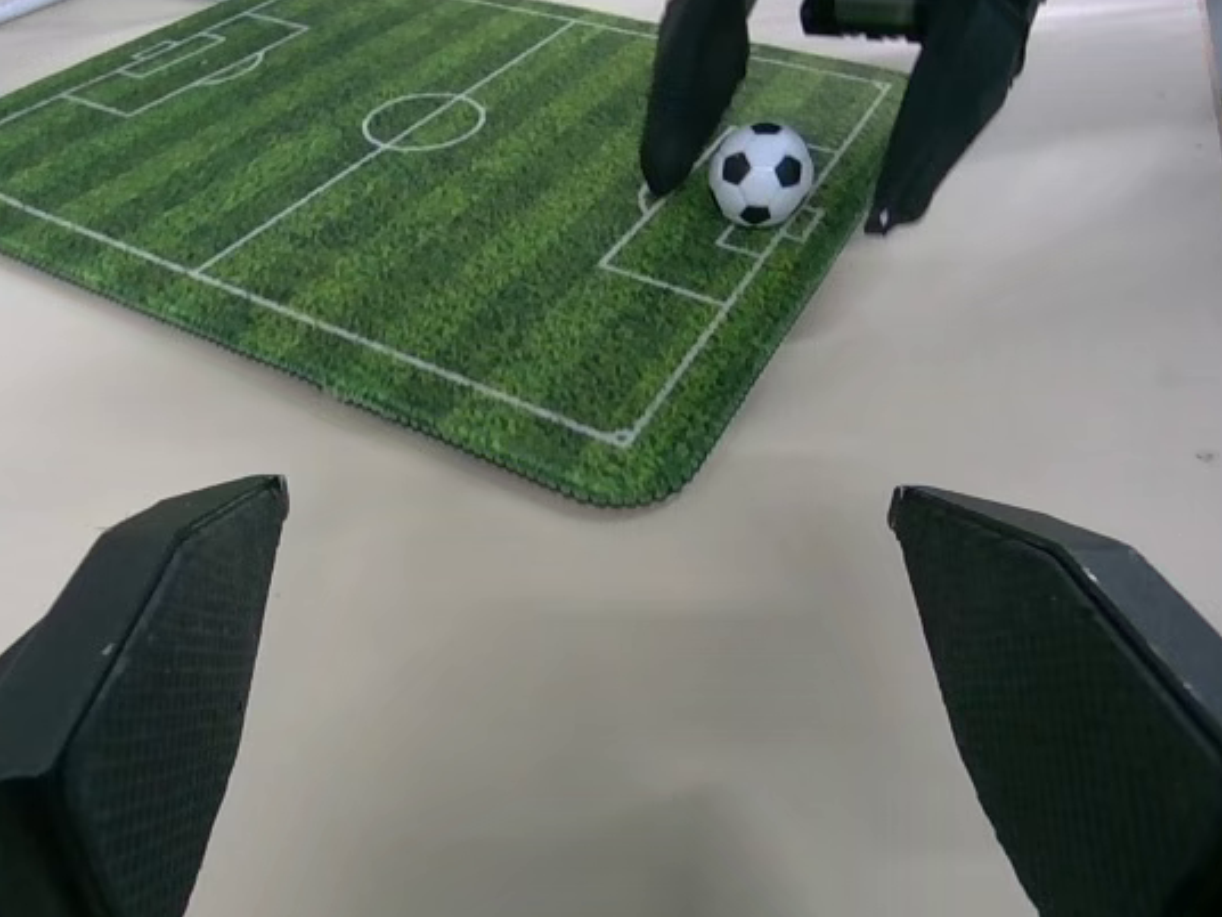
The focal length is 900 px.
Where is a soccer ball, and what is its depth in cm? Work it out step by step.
Position in the image: (762, 169)
Edge pixels: (710, 175), (812, 175)
Span in the image = 812 − 710 = 102 px
Actual span ≈ 2.2 cm
Depth = focal length × actual span / span in the image = 900 × 2.2 / 102 = 19.4 cm
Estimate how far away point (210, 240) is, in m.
0.200
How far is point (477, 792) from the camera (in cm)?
11.1
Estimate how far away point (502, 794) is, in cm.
11.0
